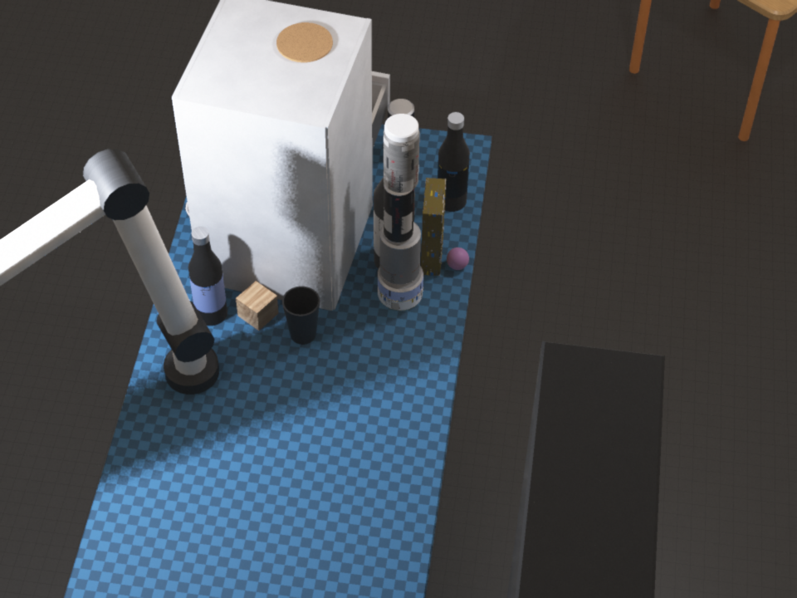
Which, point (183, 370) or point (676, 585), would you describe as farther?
point (676, 585)

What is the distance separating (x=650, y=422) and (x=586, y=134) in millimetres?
2364

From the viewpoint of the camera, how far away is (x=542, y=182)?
411.7cm

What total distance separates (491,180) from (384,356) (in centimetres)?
137.6

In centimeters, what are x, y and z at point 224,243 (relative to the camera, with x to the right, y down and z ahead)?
(-31.8, -10.1, 282.8)

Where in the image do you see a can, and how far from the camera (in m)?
(398, 215), 2.707 m

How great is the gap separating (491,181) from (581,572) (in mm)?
2385

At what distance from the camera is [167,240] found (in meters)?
3.98

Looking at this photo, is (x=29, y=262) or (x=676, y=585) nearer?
(x=29, y=262)

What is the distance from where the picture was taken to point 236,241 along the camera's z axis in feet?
9.23

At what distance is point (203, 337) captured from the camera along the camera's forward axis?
2.68m

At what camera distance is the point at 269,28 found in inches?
105.02

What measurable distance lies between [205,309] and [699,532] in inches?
51.37

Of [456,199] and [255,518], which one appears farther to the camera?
[456,199]

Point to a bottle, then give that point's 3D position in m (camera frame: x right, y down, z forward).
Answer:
(207, 279), at (-0.343, -0.035, 2.770)

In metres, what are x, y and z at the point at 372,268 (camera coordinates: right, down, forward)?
(-0.050, -0.058, 2.966)

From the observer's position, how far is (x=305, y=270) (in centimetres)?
282.7

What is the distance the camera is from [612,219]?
4037 mm

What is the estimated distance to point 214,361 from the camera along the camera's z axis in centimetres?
278.4
